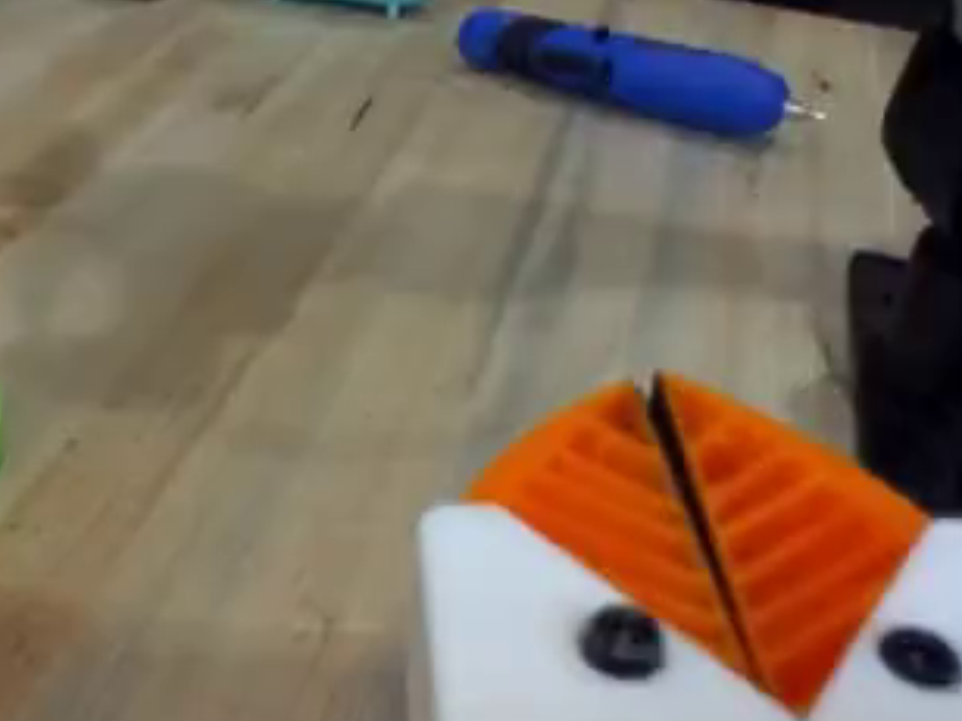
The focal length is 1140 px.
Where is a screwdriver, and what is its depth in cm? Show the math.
Location: (701, 88)
Edge pixels: (459, 28), (816, 117)
Apparent size = √((816 - 459)² + (117 - 28)²) = 368 px
Physical size ≈ 23.4 cm
Distance = focal length · physical size / apparent size = 1140 · 23.4 / 368 = 72.5 cm
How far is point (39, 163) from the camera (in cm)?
58.7
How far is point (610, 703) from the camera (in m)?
0.105
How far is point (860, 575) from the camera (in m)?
0.124
